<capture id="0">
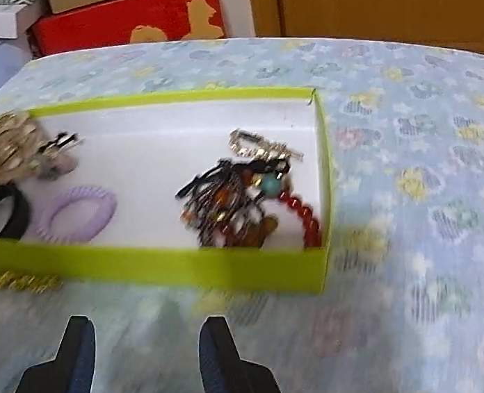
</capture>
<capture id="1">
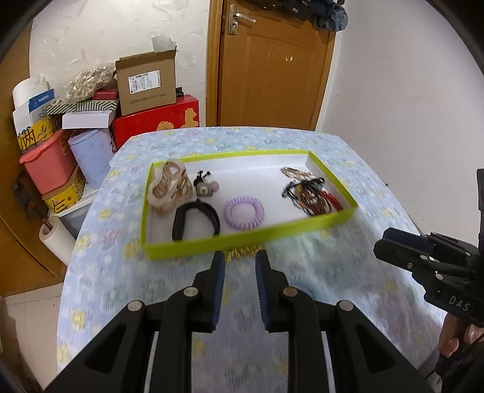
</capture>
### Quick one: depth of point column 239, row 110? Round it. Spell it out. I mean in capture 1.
Ninety-seven centimetres

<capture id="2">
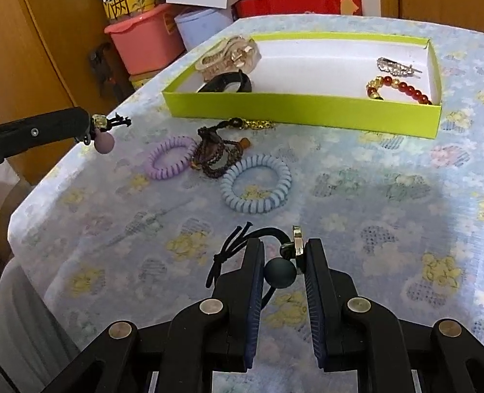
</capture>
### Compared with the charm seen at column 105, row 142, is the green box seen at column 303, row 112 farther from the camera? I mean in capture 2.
Yes

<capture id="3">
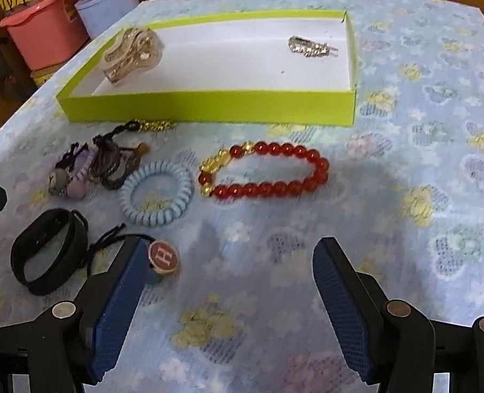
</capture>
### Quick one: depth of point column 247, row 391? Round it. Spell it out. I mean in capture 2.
Thirteen centimetres

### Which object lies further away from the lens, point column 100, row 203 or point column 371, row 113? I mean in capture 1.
Point column 371, row 113

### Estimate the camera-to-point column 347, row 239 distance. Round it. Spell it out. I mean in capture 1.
Twenty-two centimetres

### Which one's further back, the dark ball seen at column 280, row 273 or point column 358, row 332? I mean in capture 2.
The dark ball seen at column 280, row 273

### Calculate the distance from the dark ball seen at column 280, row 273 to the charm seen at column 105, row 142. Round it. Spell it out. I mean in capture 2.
Fifteen centimetres

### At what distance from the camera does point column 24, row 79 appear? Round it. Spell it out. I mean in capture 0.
Forty-seven centimetres

